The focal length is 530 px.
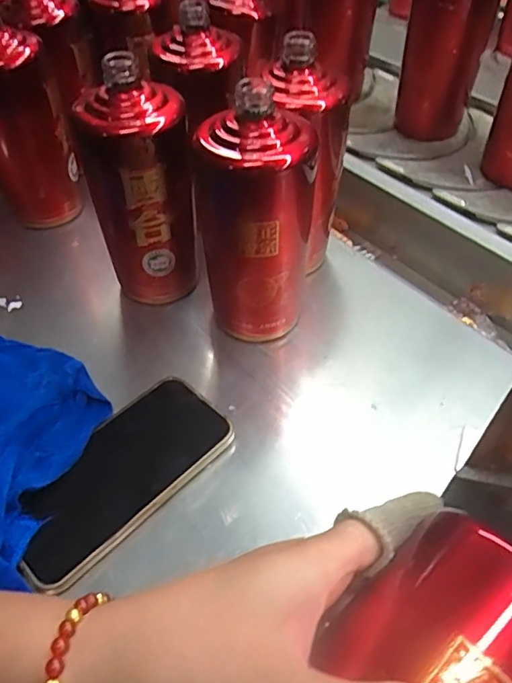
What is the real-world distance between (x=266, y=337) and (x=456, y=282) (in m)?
0.200

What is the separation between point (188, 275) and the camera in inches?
18.85

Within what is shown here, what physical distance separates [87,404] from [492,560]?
29.7 cm

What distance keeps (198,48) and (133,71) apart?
9.6 centimetres

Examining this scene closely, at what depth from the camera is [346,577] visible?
205 millimetres

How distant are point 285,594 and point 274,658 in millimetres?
22

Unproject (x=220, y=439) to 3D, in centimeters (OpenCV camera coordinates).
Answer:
(-2.5, 6.9, 37.3)

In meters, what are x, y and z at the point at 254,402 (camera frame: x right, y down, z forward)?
(-0.001, 0.047, 0.411)

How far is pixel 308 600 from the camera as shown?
0.623 ft

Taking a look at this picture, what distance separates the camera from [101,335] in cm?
58.5

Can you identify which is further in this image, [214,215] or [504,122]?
[504,122]

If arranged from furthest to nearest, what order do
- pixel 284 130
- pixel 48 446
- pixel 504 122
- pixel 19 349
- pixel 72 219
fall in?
pixel 72 219
pixel 504 122
pixel 19 349
pixel 48 446
pixel 284 130

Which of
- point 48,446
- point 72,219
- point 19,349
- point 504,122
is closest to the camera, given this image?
point 48,446

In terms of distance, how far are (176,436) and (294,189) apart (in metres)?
0.190

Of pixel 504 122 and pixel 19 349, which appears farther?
pixel 504 122

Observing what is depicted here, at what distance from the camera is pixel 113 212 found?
0.417 metres

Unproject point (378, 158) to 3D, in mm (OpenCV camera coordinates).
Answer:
(131, -194, 563)

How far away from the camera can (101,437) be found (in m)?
0.380

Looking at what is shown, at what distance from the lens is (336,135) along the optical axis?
39.5cm

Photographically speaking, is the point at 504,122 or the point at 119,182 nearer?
the point at 119,182

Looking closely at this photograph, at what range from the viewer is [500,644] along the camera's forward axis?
189mm

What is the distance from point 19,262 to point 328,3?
0.445 meters

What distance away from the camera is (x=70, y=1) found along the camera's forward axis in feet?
1.692
